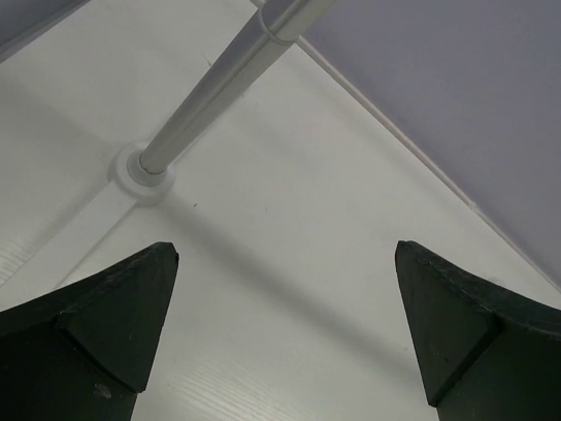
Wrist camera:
Prompt: Tell me how far into the scene the post at <226, 75> sits, measured from the camera. Give it in centimetres.
Response: I'd say 21.9cm.

Prompt: Depth to the worktop at <277, 385>, please. Give it in centimetres.
Response: It's about 40.6cm away.

Prompt: Nearer to camera: the spot at <126, 89>, or the spot at <101, 303>?
Response: The spot at <101, 303> is nearer.

